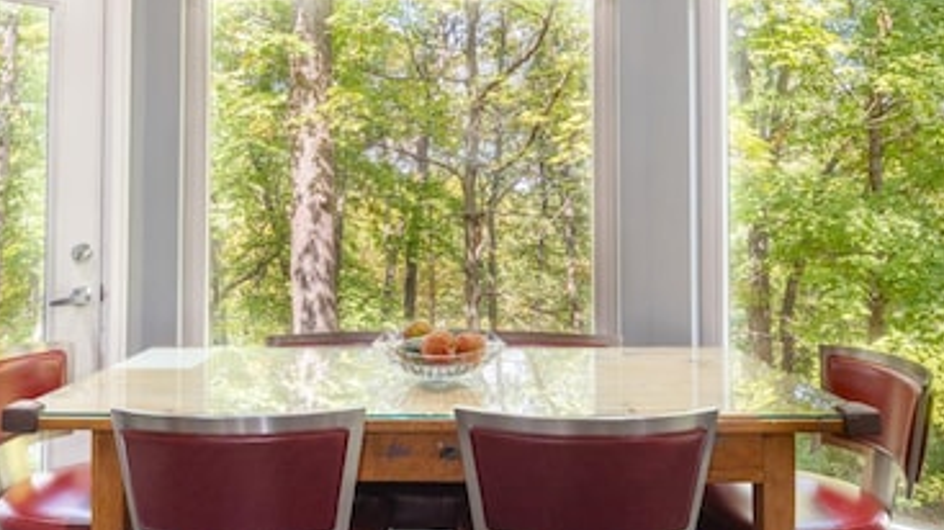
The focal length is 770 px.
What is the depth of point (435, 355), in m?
1.903
